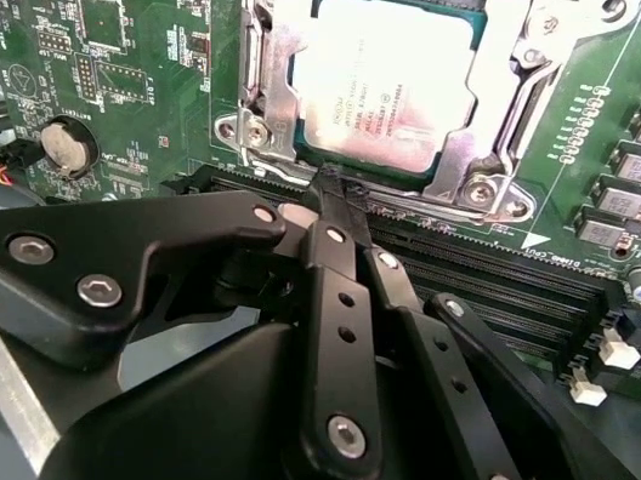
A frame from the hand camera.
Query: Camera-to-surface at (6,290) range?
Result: Roughly 0.063 m.
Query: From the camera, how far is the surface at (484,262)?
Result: The depth is 0.157 m.
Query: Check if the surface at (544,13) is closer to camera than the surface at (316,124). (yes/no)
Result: Yes
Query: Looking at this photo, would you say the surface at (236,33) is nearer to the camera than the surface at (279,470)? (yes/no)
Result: No
